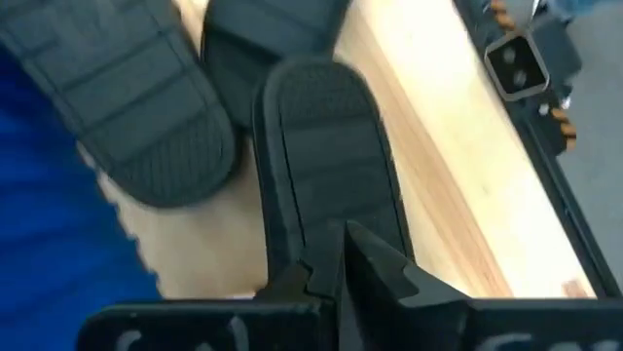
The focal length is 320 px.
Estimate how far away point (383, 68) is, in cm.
25.6
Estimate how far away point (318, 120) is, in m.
0.180
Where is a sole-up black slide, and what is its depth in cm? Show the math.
Pixel: (102, 52)
Edge pixels: (68, 127), (184, 36)
Apparent span = √((184 − 68)² + (127 − 36)²) = 147 px
Actual span ≈ 8.9 cm
Depth = focal length × actual span ÷ apparent span = 320 × 8.9 ÷ 147 = 19.4 cm
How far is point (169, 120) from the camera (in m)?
0.205
